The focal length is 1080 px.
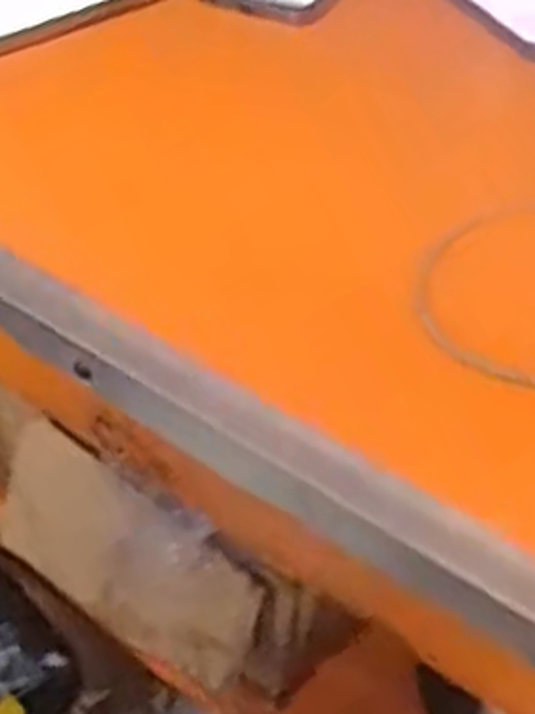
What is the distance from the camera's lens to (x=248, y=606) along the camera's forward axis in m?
0.81

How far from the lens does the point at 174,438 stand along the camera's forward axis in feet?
1.32

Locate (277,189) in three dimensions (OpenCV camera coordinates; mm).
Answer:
(9, -149, 953)

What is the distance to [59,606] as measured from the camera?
1.01 metres

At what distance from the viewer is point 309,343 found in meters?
1.06

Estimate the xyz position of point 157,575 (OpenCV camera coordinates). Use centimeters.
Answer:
(-8.0, 16.0, 82.6)

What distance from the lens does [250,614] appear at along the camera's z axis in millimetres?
818

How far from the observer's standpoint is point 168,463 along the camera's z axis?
16.32 inches

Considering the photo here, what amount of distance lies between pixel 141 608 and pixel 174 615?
37mm

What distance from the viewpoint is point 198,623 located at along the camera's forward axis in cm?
83.9

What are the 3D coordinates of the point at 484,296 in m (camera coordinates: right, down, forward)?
(0.147, -0.041, 0.723)

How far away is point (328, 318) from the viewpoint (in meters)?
1.03

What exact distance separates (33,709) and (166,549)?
0.20 meters

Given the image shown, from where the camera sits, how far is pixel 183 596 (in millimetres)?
828

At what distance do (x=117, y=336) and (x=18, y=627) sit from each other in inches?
26.93
